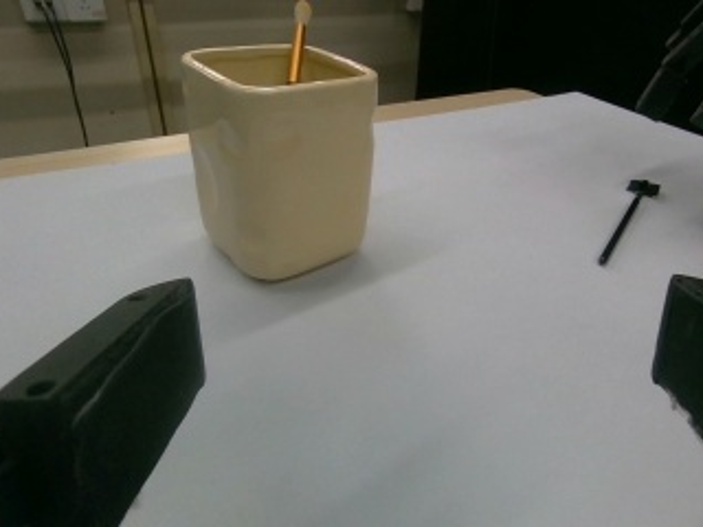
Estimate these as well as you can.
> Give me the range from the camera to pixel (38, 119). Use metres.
1.269 m
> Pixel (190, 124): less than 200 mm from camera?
no
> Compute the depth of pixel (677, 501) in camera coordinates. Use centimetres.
17.7 cm
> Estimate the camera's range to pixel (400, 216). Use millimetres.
349 mm
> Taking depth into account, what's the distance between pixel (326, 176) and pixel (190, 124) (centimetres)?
7.9 cm
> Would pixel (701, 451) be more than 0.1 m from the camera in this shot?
yes
